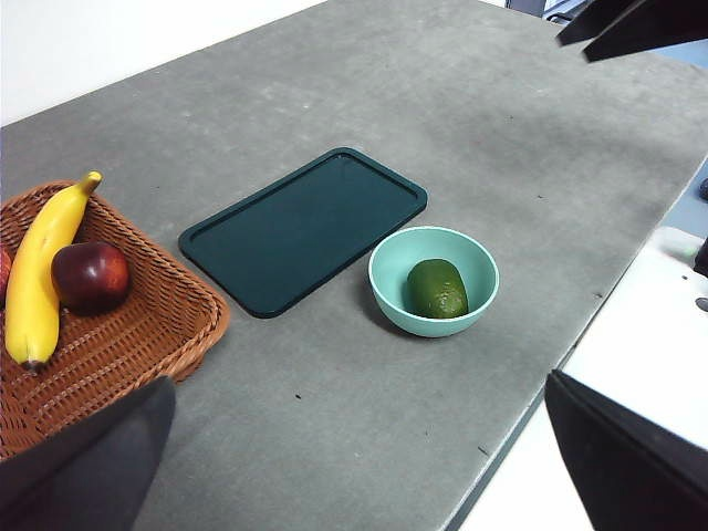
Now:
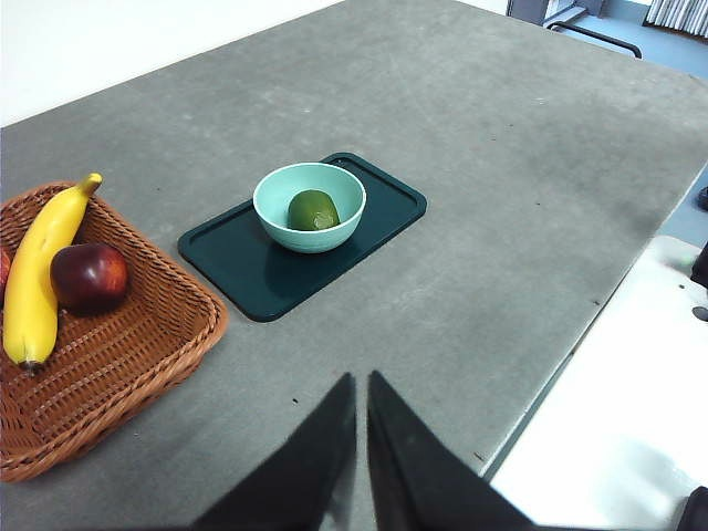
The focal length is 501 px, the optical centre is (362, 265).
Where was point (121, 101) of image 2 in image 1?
[119, 99]
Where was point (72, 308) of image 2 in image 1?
[73, 307]
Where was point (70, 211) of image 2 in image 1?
[70, 210]
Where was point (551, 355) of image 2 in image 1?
[554, 348]
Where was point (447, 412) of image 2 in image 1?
[450, 406]
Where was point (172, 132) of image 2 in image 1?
[171, 129]
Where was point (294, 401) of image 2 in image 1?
[297, 397]
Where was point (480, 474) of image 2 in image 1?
[484, 468]
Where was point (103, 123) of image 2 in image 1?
[102, 121]
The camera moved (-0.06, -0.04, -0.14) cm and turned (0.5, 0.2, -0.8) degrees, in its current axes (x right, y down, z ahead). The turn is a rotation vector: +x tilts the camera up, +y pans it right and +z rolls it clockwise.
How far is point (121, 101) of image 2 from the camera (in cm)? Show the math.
Match in image 1: (119, 99)
Lens distortion: small
With the camera's turn undone = (119, 99) rotated by (-0.5, -0.2, 0.8) degrees = (120, 100)
Disparity in x = 120 - 121 = -1 px, too small to triangulate
Depth by eye: about 78.6 cm
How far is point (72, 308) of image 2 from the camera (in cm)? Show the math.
Match in image 1: (73, 307)
Lens distortion: small
With the camera's turn undone = (73, 307) rotated by (-0.5, -0.2, 0.8) degrees = (70, 307)
Disparity in x = 70 - 72 = -2 px, too small to triangulate
Depth by eye: about 45.7 cm
